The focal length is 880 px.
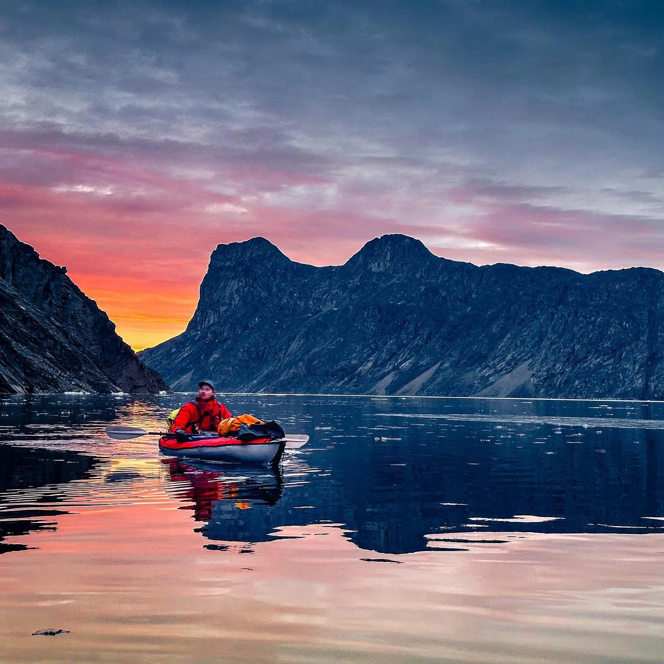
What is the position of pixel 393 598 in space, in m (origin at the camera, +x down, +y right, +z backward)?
(3.34, 0.77, -10.96)

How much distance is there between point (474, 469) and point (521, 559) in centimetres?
1864

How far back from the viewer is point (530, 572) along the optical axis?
1295cm

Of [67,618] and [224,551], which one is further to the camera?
[224,551]

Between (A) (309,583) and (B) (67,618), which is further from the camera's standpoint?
(A) (309,583)

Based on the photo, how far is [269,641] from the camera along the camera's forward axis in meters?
8.97

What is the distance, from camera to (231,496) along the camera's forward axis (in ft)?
75.3

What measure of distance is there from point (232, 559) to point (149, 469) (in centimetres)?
1794

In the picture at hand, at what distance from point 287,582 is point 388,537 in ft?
15.6

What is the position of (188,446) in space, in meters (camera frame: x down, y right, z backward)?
(4.35, -5.45, -33.38)

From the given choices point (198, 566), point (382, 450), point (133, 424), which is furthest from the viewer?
point (133, 424)

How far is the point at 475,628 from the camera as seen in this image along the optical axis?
9.57 m

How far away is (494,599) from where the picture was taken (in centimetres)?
1109

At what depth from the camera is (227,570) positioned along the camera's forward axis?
12.7 meters

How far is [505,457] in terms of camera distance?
3900cm

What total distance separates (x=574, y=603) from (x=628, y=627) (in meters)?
1.24

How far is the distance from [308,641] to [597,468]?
88.2ft

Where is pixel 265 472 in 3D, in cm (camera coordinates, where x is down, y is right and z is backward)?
(488, -229, -3036)

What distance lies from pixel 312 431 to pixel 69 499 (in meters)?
39.9

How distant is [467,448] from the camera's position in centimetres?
4525

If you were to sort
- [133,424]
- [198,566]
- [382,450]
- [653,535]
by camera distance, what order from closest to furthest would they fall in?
[198,566] → [653,535] → [382,450] → [133,424]

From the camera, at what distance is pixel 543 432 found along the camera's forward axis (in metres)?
65.6

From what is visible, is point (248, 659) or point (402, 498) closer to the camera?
point (248, 659)
